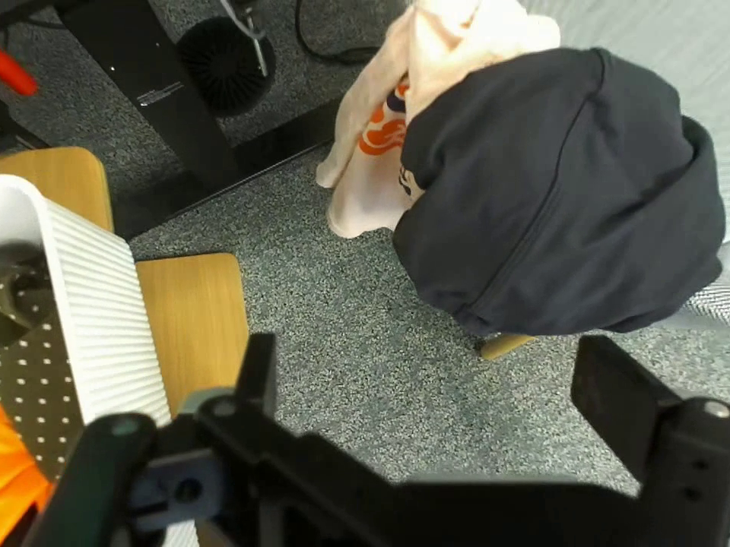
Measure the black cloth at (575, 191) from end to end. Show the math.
Physical span ~ 15.3 cm
Edges: (426, 191), (718, 191)
Apparent span = 718 - 426 = 292 px
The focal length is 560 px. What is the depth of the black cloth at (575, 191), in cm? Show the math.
Depth = focal length * physical span / apparent span = 560 * 15.3 / 292 = 29.3 cm
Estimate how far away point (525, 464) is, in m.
1.078
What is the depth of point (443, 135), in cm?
28.0
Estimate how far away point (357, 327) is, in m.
1.117
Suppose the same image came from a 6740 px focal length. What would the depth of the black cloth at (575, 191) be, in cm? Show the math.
Depth = focal length * physical span / apparent span = 6740 * 15.3 / 292 = 353.2 cm
